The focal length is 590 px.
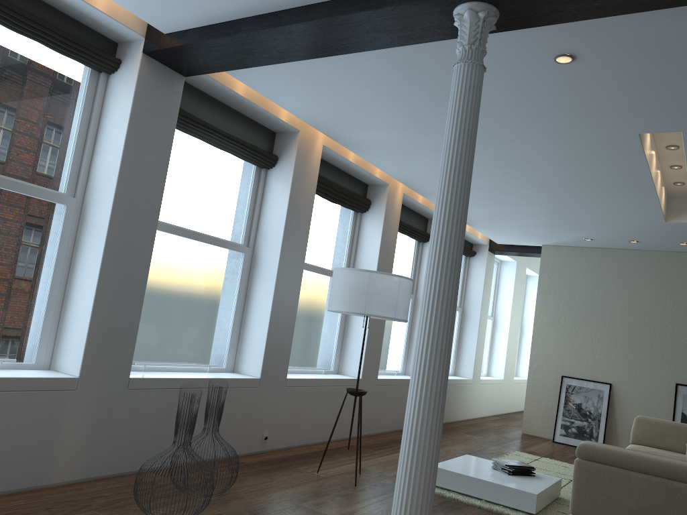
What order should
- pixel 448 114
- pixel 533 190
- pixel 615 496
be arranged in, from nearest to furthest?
1. pixel 448 114
2. pixel 615 496
3. pixel 533 190

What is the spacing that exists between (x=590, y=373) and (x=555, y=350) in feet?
1.96

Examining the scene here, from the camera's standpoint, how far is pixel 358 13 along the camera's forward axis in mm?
3151

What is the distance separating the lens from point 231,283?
17.9 ft

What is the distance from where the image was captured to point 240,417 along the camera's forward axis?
517cm

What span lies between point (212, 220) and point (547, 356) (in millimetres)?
6175

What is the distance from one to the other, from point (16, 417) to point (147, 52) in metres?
2.48

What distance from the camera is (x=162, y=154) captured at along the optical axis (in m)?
4.28

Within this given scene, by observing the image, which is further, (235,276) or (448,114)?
(235,276)

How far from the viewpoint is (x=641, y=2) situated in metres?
2.70

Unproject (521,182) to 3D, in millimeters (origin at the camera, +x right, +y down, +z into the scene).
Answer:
(1867, -784, 6235)

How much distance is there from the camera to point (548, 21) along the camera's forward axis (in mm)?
2969

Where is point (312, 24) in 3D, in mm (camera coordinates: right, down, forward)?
(-175, -1311, 3346)

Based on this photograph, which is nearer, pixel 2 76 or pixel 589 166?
pixel 2 76

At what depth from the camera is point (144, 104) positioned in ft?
13.5

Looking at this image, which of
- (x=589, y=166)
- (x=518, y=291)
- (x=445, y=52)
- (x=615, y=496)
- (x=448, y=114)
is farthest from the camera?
(x=518, y=291)

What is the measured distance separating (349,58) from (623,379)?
22.7 ft

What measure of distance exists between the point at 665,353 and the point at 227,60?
24.4 ft

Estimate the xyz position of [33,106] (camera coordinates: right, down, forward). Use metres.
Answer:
(-2.00, -0.97, 3.84)

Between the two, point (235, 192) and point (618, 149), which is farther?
point (235, 192)

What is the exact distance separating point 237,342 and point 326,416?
1431mm

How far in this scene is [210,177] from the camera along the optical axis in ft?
17.1

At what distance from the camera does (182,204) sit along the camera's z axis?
4.94 m
